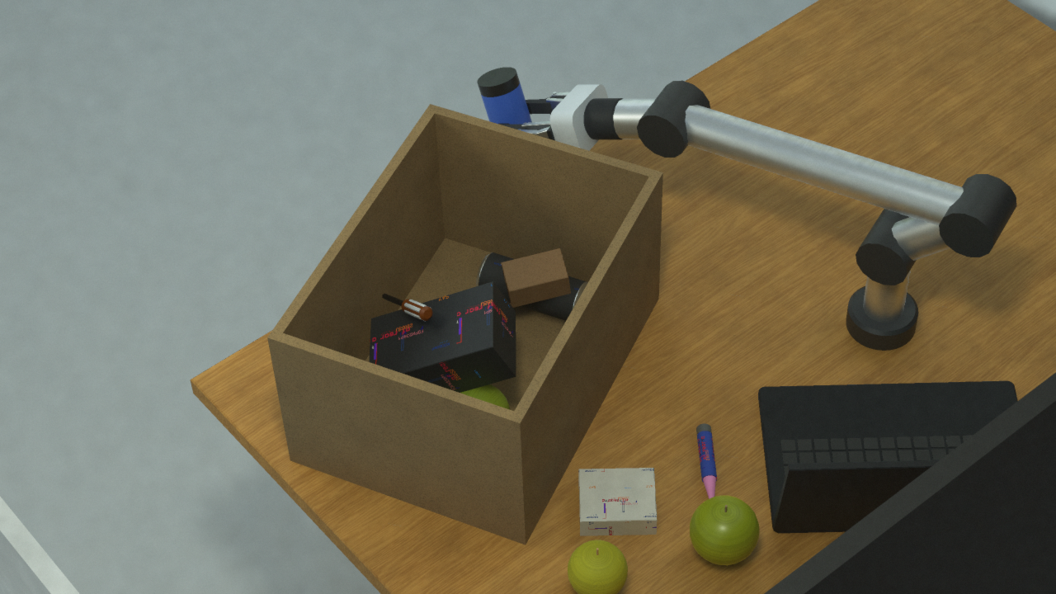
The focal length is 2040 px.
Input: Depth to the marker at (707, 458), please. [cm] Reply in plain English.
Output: Its depth is about 234 cm.
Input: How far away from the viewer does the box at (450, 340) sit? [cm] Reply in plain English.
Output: 230 cm or so.
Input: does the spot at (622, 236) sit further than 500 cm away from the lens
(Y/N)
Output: N
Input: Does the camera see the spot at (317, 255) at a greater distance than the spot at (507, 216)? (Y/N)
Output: Y
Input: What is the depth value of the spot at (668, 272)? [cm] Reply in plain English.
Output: The camera is 255 cm from the spot at (668, 272).
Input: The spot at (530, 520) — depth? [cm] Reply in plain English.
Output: Close to 227 cm.
